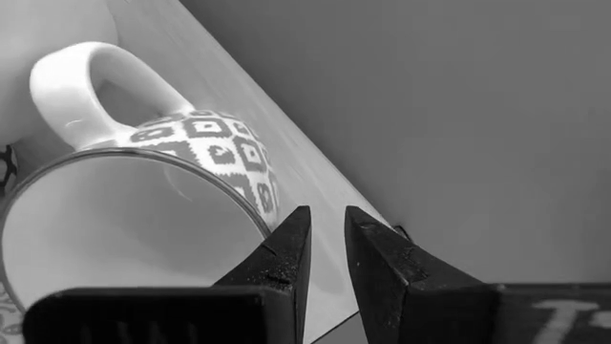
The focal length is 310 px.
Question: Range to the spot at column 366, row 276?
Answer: About 84 millimeters.

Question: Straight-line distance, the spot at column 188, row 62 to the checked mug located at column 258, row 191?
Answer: About 112 millimeters.

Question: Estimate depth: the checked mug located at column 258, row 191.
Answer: About 118 millimeters.

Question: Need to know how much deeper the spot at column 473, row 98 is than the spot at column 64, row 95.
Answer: About 144 millimeters.

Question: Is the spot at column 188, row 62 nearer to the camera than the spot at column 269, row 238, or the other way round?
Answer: The spot at column 269, row 238.

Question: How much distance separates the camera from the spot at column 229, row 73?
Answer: About 190 millimeters.

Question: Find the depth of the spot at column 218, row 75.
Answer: About 190 millimeters.

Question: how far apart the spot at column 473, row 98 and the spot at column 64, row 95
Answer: About 255 millimeters.

